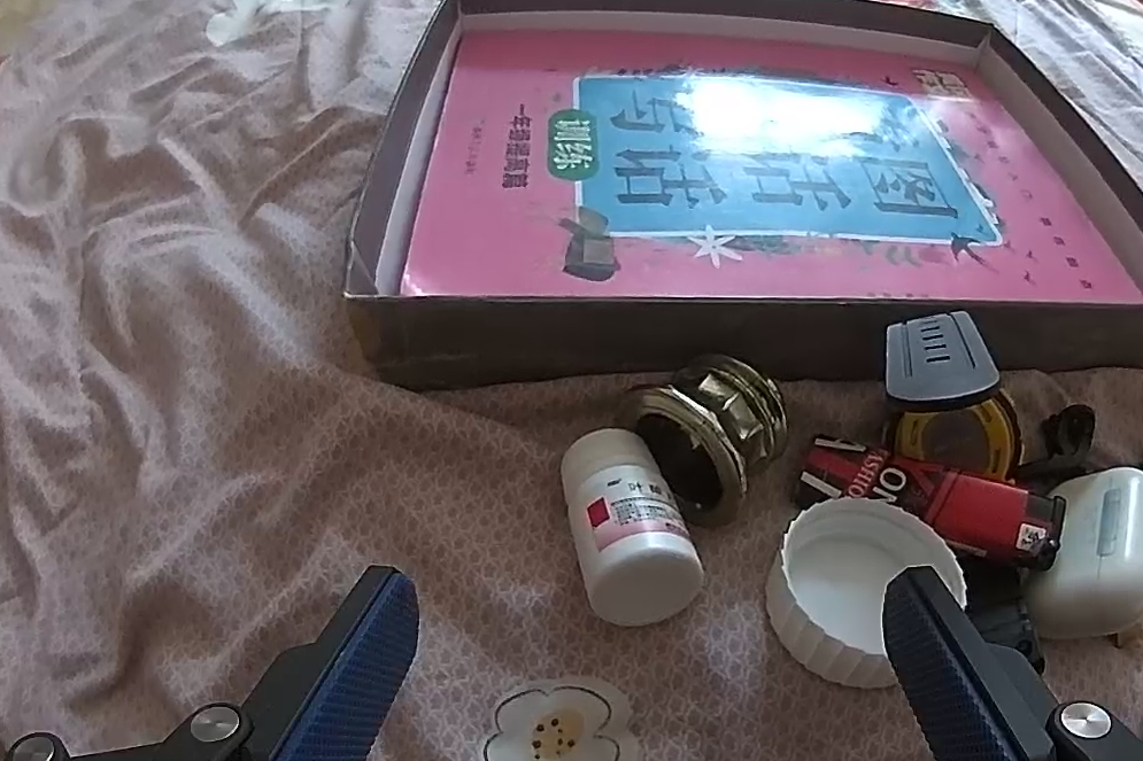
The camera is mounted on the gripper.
Prompt: Which is at a greater distance from the camera, the box near (614, 177) or the small bottle near (640, 565)?
Response: the box

Prompt: How long is the small bottle near (640, 565)? Round it.
Response: 5 centimeters

Prompt: For the small bottle near (640, 565), is its width over 6 centimeters? Yes or no?
Response: no

